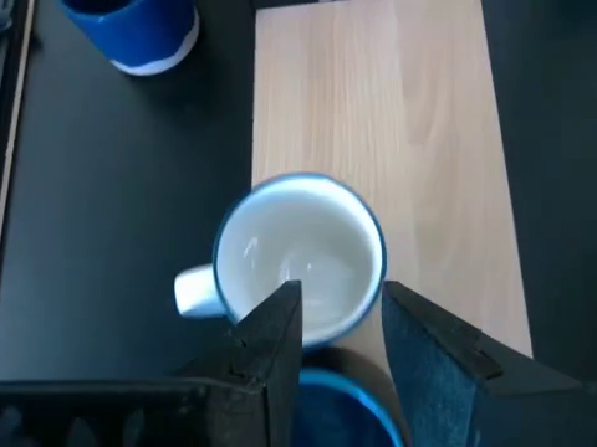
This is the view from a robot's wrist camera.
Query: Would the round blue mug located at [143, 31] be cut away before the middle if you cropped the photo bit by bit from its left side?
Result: yes
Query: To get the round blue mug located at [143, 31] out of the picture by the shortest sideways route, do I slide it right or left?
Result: left
